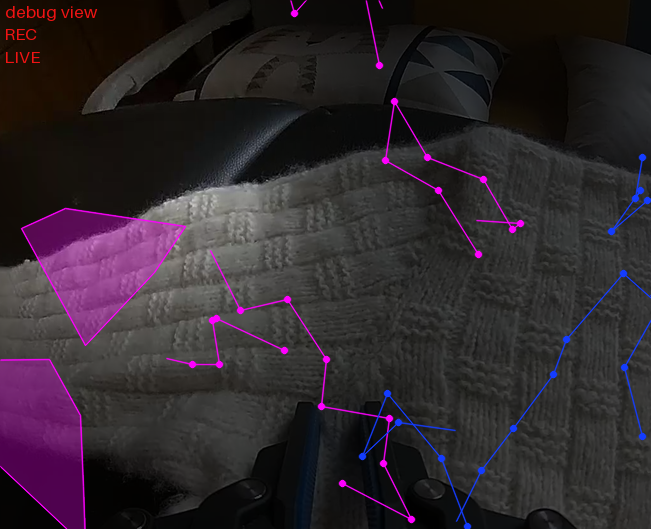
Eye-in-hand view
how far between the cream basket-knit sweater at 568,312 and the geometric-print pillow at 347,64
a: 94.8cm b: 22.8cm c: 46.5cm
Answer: c: 46.5cm
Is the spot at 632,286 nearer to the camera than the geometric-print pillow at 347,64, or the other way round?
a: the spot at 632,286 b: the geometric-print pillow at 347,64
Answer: a: the spot at 632,286
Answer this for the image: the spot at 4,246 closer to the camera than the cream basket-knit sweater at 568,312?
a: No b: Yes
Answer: a: No
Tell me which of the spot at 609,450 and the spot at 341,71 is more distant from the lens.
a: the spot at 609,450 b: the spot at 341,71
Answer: b: the spot at 341,71
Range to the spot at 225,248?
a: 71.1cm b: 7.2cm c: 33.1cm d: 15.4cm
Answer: d: 15.4cm
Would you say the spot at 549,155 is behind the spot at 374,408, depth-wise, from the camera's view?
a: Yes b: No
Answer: a: Yes
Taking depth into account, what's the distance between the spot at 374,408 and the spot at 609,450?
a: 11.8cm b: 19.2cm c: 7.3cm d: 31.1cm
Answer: c: 7.3cm
